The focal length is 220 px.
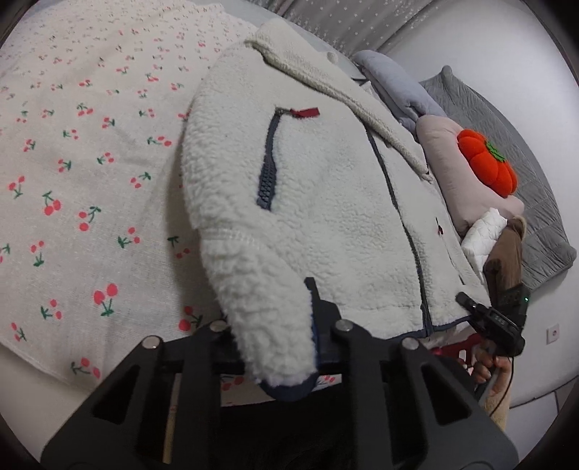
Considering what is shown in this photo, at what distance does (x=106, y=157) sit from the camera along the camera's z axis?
0.321ft

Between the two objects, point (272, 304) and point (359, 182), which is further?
point (359, 182)

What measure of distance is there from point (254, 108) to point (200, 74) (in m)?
0.089

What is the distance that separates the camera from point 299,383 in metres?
0.062

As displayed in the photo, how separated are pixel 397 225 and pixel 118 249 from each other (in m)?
0.234

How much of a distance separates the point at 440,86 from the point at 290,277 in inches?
80.74

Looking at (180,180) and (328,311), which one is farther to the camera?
(180,180)

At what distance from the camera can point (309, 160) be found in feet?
0.554

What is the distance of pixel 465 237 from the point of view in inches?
20.99

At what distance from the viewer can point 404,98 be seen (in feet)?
2.409

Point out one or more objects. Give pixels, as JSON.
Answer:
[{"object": "tomato-shaped cushion", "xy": [486, 162]}, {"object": "cherry-print blanket", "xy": [79, 173]}]

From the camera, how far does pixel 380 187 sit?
0.231 metres

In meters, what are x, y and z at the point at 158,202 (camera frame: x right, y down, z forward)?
(-0.066, -0.015, 0.108)

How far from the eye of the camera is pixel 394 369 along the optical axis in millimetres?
60

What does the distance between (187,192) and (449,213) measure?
0.817 metres

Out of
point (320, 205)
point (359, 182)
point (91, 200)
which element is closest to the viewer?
point (91, 200)

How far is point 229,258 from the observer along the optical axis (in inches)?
3.31

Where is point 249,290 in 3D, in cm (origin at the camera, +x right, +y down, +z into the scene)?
(-1.1, 2.2, 7.8)
